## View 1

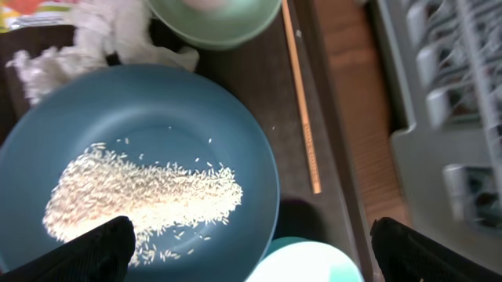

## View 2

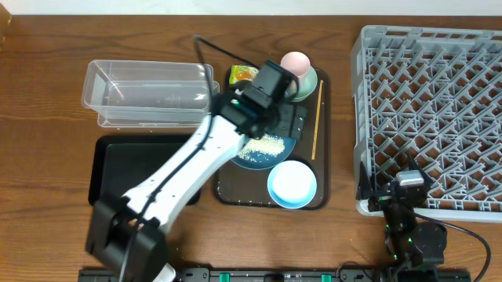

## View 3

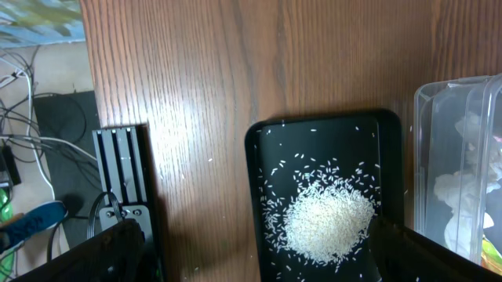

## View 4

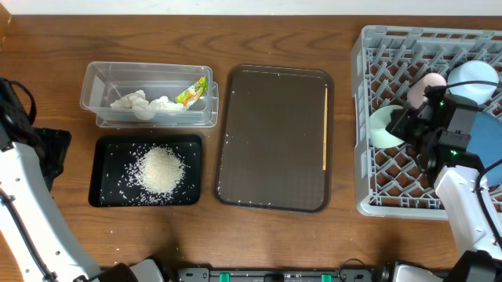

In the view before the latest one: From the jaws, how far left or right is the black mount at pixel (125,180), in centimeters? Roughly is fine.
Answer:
left by 17
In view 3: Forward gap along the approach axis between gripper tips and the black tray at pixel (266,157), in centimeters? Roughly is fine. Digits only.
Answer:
23
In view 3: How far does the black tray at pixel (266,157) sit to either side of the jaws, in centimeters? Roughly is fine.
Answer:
right by 2
